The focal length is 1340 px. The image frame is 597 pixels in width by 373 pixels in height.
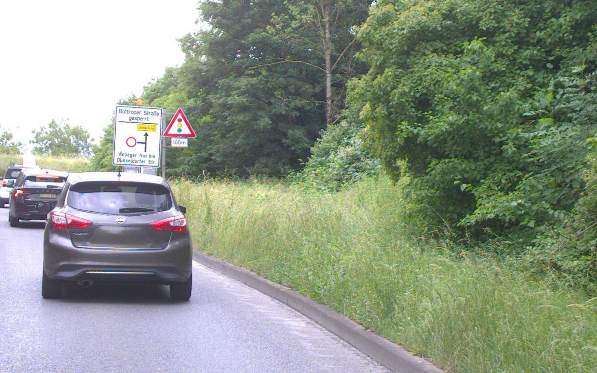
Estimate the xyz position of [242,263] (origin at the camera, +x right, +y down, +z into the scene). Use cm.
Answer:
(-87, 119, 2068)

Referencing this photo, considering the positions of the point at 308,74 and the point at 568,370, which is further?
the point at 308,74

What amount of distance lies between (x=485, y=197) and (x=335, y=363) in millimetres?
6970

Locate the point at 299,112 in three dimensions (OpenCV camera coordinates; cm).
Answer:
(3, -291, 5278)

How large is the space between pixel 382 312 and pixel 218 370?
2.14m

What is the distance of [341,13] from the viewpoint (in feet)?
168

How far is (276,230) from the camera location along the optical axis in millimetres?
19413

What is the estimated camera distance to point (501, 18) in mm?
17762

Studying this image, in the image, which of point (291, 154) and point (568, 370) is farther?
point (291, 154)

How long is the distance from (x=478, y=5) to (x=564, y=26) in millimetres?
1271

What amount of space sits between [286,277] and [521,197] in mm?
3187

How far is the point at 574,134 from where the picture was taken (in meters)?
17.3

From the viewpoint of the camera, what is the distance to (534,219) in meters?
15.3

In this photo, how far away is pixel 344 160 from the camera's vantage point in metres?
39.9

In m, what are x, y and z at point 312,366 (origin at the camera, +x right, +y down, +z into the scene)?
(0.12, 1.48, 11.08)

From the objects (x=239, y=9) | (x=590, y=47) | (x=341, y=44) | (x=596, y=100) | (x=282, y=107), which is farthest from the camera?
(x=282, y=107)

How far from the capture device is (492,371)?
9016mm

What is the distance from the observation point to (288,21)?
4946 centimetres

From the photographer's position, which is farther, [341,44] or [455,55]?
[341,44]

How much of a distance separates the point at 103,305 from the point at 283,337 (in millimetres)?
3249

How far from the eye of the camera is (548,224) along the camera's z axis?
15.7 metres

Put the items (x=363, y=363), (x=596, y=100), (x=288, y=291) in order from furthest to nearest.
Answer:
(x=288, y=291) > (x=596, y=100) > (x=363, y=363)

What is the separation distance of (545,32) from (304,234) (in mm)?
4243
